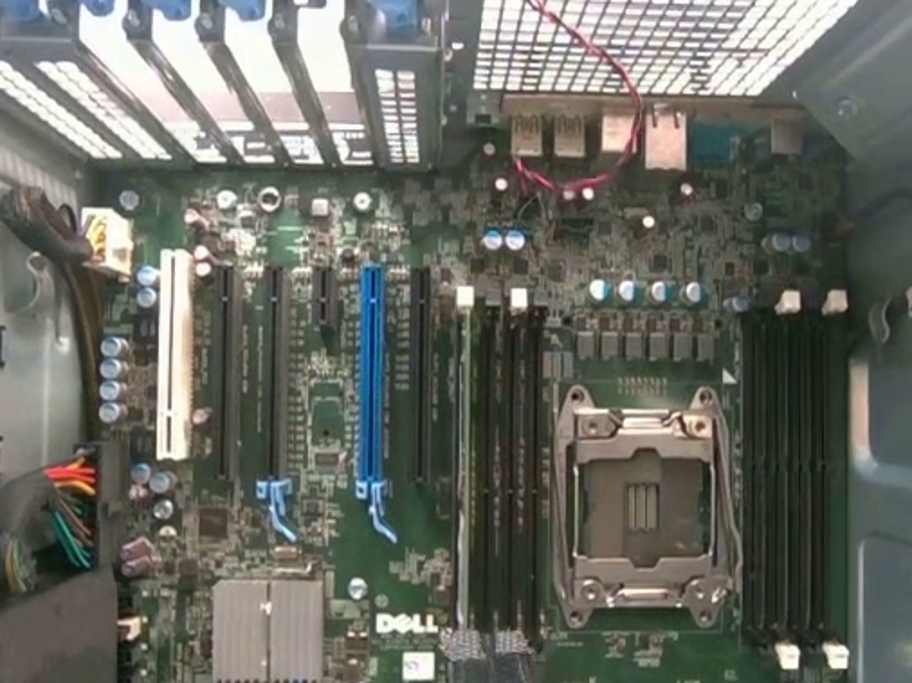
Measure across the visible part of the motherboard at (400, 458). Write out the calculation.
Physical size ≈ 30.4 cm
Edges: (132, 460), (842, 457)
Size in the image = √((842 − 132)² + (460 − 457)²) = 710 px
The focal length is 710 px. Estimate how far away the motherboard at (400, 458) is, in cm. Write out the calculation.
Depth = focal length × physical size ÷ size in the image = 710 × 30.4 ÷ 710 = 30.4 cm
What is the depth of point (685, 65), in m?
0.25
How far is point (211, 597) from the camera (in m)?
0.30
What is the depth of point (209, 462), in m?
0.30
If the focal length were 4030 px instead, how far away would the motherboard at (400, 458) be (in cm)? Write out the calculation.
Depth = focal length × physical size ÷ size in the image = 4030 × 30.4 ÷ 710 = 172.6 cm
